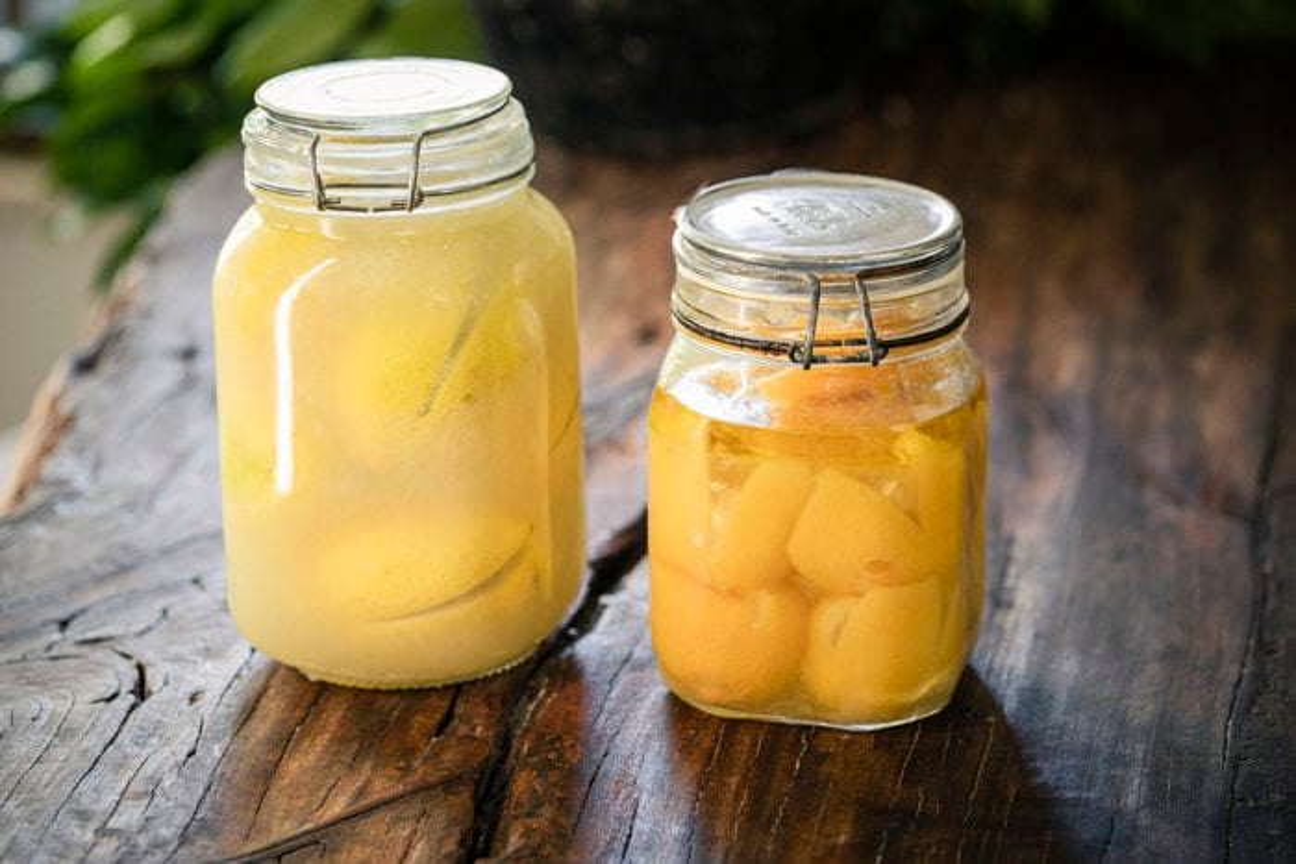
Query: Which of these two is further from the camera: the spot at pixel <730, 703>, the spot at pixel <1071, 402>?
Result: spot at pixel <1071, 402>
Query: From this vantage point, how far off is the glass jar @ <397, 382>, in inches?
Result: 36.3
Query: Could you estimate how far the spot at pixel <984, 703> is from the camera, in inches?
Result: 38.4
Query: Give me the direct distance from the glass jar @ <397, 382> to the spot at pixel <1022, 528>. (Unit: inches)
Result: 11.8
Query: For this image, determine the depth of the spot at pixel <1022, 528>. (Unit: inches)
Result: 43.7
